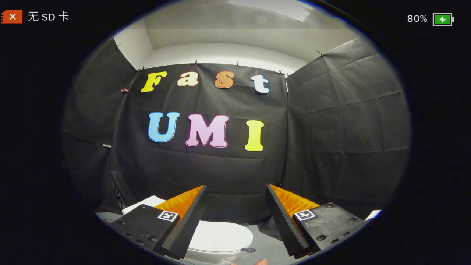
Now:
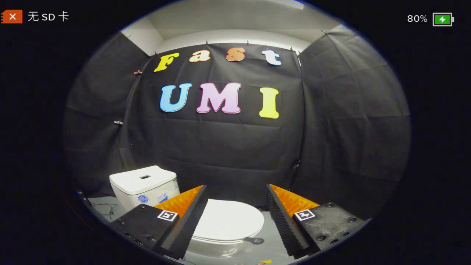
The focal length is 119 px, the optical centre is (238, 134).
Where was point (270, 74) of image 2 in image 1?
[257, 104]
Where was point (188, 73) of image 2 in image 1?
[175, 99]
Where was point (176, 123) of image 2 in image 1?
[165, 154]
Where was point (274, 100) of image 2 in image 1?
[259, 133]
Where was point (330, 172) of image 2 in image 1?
[309, 197]
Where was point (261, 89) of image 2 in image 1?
[247, 122]
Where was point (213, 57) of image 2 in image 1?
[202, 81]
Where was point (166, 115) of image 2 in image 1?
[156, 145]
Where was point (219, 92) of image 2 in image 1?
[207, 125]
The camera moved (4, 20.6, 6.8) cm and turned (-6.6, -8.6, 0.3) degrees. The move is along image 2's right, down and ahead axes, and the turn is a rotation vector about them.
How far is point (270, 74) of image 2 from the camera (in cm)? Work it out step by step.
In image 1: (257, 104)
Lens distortion: too large to triangulate
Depth by eye ≈ 99.8 cm
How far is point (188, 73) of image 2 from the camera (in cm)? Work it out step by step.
In image 1: (175, 99)
Lens distortion: too large to triangulate
Depth by eye ≈ 98.4 cm
